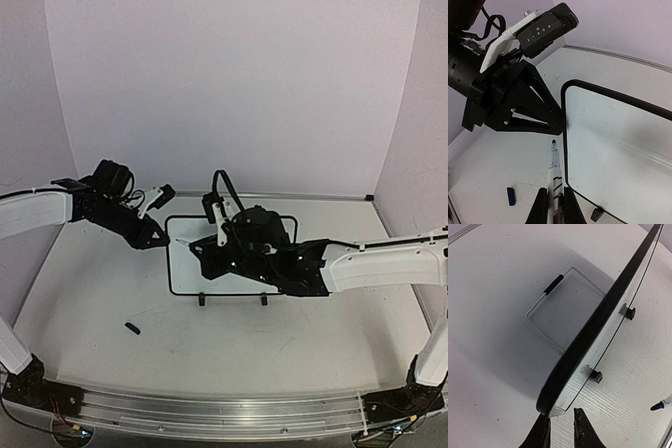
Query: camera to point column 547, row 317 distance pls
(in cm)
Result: 28.7 cm
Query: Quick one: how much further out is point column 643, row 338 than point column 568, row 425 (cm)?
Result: 8.0 cm
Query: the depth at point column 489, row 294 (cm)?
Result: 27.7 cm
